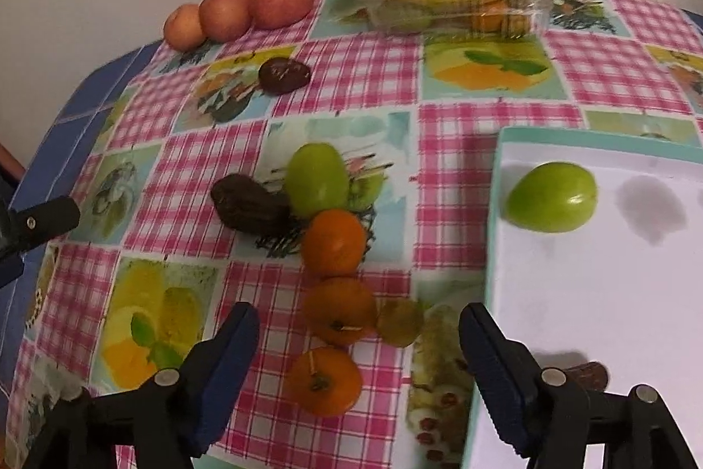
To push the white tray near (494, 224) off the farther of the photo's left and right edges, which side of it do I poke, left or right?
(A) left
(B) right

(B)

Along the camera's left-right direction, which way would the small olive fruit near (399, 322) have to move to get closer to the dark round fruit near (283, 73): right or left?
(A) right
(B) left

(B)

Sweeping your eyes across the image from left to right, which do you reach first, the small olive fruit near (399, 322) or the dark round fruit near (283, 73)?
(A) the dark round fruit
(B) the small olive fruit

(A)

